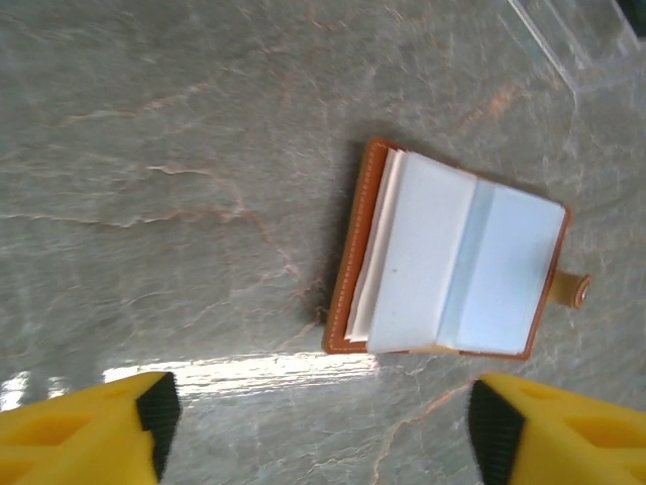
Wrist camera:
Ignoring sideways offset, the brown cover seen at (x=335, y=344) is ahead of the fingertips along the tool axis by 8.0 centimeters.
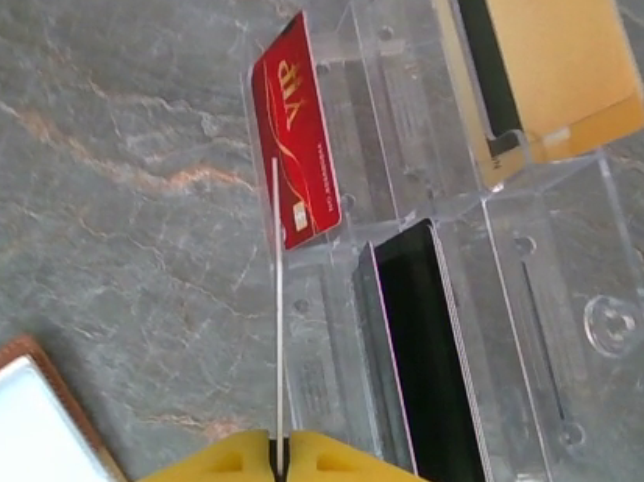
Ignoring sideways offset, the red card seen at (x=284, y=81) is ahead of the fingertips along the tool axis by 18.9 centimeters.
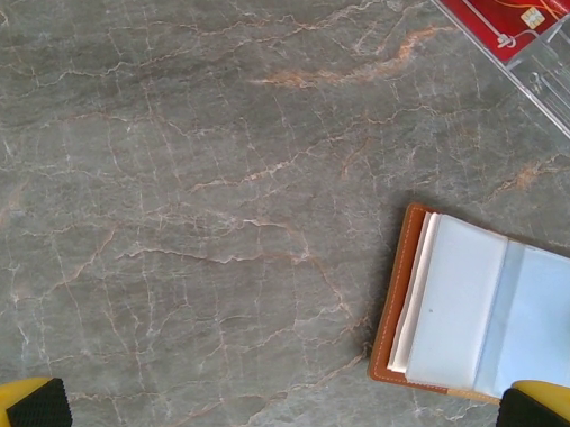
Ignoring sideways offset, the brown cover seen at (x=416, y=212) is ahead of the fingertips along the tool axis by 16.7 centimeters.
